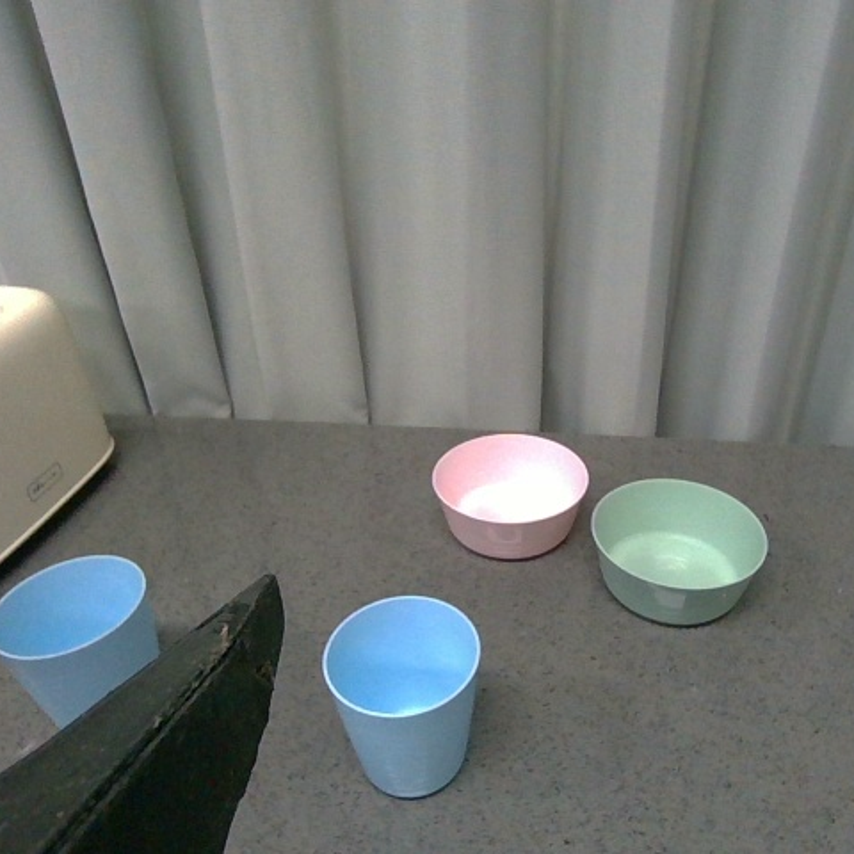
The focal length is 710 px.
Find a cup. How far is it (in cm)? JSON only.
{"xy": [402, 657], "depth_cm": 39.8}
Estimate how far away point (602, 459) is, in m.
0.656
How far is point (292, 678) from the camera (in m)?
0.436
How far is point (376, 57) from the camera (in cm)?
54.0
